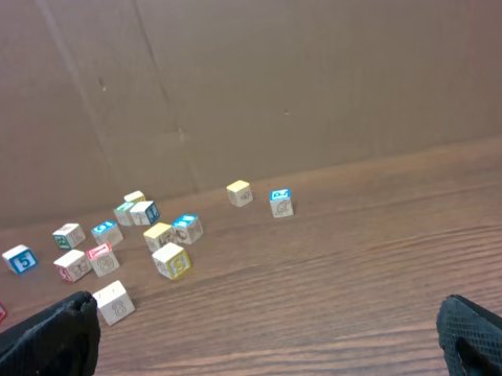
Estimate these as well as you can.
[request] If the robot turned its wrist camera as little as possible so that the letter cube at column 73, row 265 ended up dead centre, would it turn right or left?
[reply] left
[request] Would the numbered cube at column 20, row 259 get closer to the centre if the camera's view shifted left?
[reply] yes
